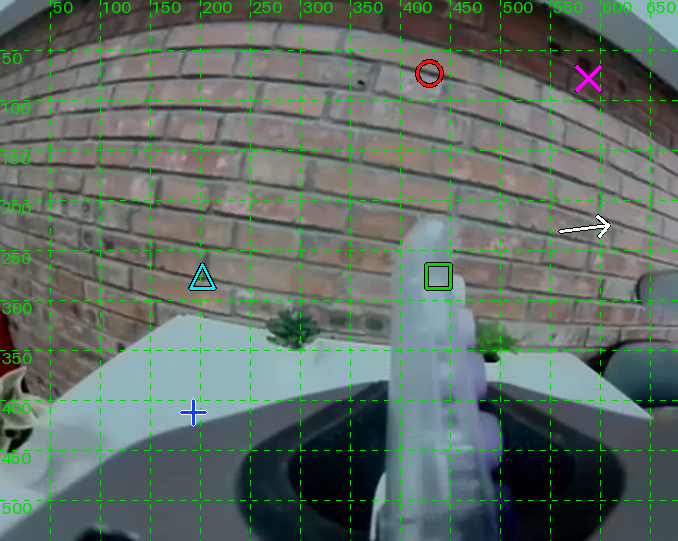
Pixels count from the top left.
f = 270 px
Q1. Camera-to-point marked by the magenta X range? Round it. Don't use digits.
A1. twenty-nine centimetres

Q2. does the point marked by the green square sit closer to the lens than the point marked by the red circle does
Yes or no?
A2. yes

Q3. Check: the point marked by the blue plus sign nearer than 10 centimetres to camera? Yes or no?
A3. no

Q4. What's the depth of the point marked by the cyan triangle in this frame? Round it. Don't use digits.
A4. forty-eight centimetres

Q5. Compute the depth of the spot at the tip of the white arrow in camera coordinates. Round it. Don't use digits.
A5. thirty-five centimetres

